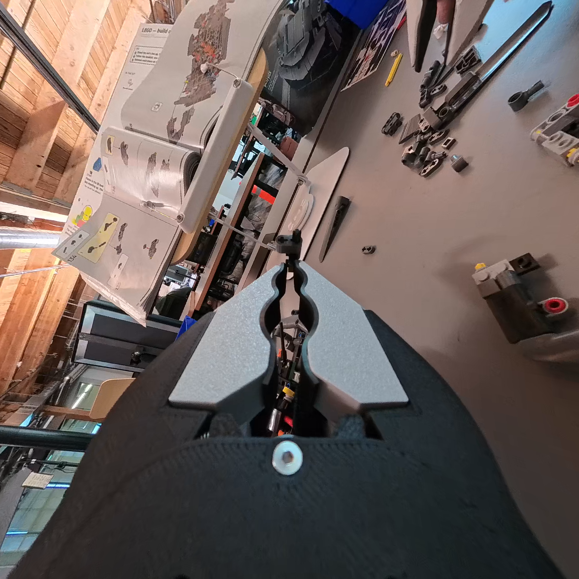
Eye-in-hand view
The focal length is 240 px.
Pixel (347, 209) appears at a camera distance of 311 mm.
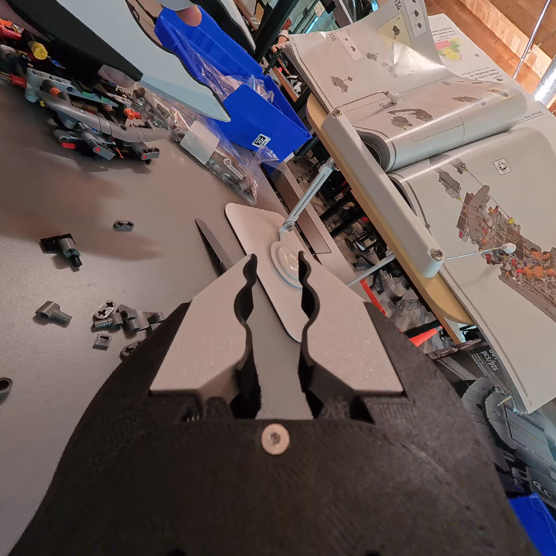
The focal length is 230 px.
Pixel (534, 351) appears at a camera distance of 210 mm.
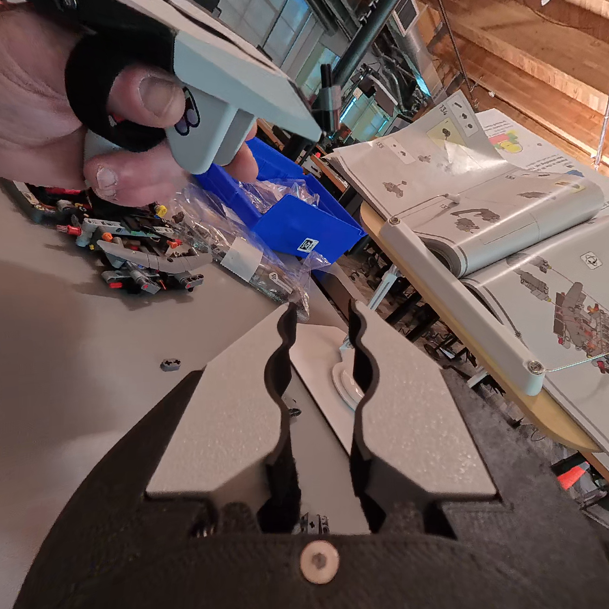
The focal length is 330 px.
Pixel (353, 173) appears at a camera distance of 411 mm.
